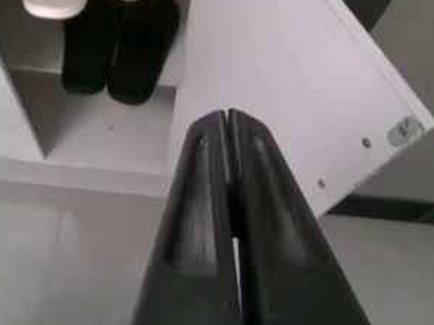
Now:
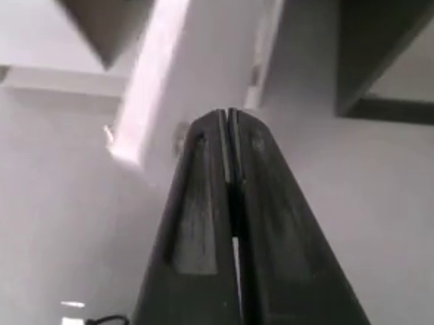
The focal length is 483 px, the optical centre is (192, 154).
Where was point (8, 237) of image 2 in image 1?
out of view
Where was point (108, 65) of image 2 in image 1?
[46, 153]
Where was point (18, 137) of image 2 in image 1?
out of view
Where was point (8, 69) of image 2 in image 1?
out of view
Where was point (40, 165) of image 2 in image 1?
out of view
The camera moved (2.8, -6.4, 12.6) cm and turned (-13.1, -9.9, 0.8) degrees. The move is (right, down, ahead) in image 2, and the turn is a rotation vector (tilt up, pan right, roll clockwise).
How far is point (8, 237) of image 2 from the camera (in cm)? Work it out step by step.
Same point in image 1: out of view, so can't triangulate
Depth by eye ≈ 105.5 cm
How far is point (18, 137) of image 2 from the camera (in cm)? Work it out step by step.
Same point in image 1: out of view, so can't triangulate
Depth by eye ≈ 106.8 cm
